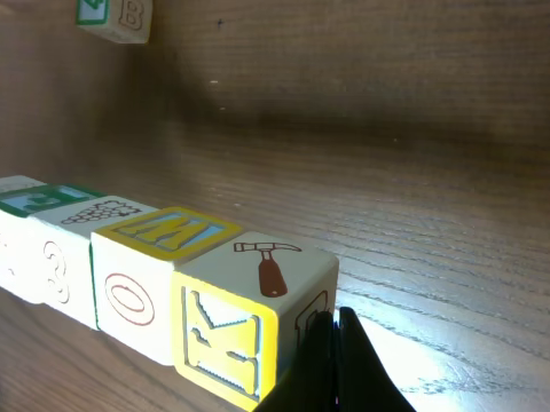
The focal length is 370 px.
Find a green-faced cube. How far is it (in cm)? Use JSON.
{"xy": [117, 18], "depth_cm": 21.8}
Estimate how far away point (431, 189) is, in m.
0.175
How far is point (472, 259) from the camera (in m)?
0.169
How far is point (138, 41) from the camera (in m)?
0.241
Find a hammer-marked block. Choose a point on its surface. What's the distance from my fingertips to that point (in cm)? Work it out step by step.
Where the fingertips would meet: at (323, 340), depth ≈ 9.5 cm
Hammer-marked block: at (252, 290), depth ≈ 8.6 cm
Forward = object depth - fingertip depth = 8.6 - 9.5 = -0.9 cm
Right of the fingertips ≈ -1.6 cm
Down from the fingertips ≈ -1.5 cm
Total distance = √(forward² + right² + down²) = √((-0.9)² + (-1.6)² + (-1.5)²) = 2.4 cm
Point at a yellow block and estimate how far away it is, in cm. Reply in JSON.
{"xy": [232, 349], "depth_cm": 8.7}
